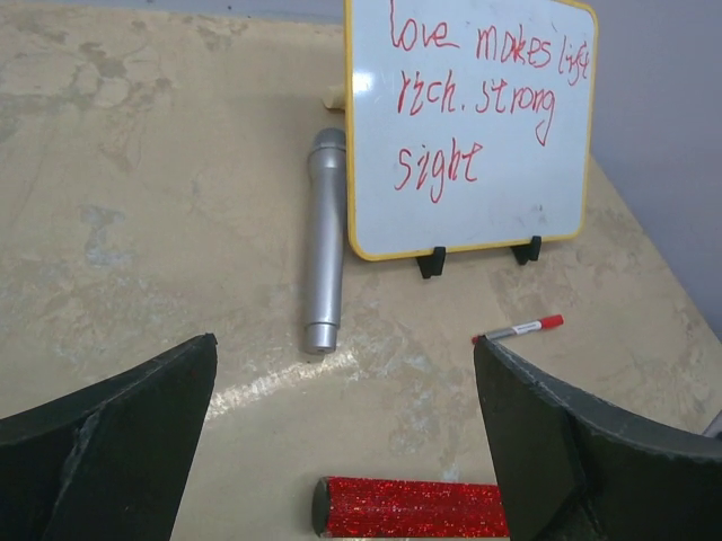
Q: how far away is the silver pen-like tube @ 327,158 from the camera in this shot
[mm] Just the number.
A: 432
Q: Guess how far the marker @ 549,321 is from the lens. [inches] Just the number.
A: 20.4
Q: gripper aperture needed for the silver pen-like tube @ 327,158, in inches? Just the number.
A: 1.3
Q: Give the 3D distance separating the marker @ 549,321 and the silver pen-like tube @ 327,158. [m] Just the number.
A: 0.317
